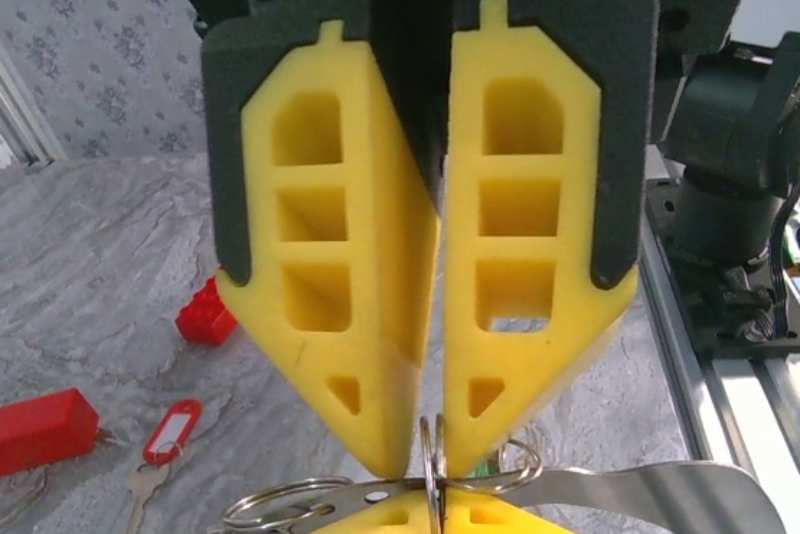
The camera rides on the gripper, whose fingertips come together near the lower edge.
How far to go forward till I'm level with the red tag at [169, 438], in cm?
approximately 20.3 centimeters

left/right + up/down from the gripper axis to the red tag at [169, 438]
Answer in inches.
left by 6.2 inches; down by 5.6 inches

